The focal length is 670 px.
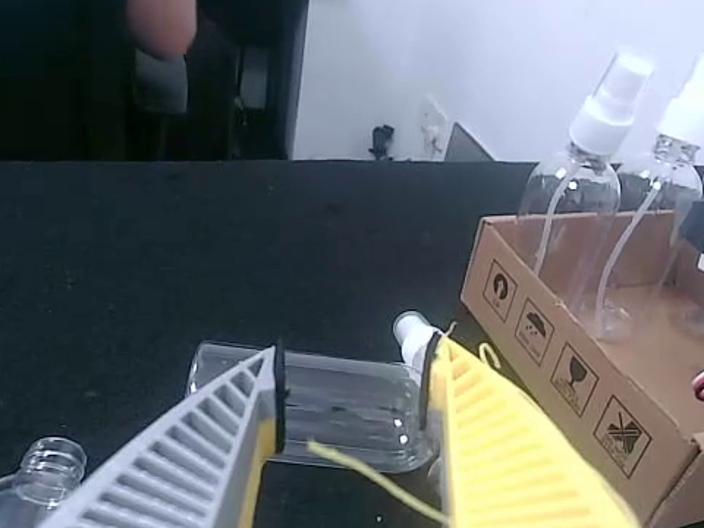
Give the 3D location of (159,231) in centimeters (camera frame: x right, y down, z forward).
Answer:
(-10.9, -1.9, 37.8)

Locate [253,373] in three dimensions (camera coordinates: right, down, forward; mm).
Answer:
(-17, 19, 117)

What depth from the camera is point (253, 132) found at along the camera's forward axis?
1836mm

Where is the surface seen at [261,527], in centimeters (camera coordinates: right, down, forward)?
(-3.2, 9.3, 23.7)

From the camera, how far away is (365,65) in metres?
1.645

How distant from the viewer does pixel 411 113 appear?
1.669 meters

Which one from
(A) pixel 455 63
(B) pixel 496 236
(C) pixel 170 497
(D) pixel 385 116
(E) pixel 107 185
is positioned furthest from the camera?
(D) pixel 385 116

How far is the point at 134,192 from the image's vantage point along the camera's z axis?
407mm

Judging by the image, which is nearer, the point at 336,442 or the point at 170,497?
the point at 170,497

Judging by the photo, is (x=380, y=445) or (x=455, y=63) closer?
(x=380, y=445)

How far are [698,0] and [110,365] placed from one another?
839 millimetres

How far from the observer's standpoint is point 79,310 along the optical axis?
1.035 ft

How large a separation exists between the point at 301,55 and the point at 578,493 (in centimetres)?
162.6

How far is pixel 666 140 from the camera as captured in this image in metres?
0.305

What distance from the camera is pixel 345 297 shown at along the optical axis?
0.352 metres

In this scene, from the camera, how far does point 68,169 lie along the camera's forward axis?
417 millimetres

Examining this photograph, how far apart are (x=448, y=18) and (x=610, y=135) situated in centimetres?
123.9

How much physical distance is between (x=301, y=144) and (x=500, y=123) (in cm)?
64.1

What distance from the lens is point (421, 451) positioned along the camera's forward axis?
27.3 centimetres

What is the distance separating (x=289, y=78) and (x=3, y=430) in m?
1.494

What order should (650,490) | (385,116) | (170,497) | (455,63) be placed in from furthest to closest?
1. (385,116)
2. (455,63)
3. (650,490)
4. (170,497)

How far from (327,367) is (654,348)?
0.179 metres

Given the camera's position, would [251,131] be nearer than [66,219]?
No
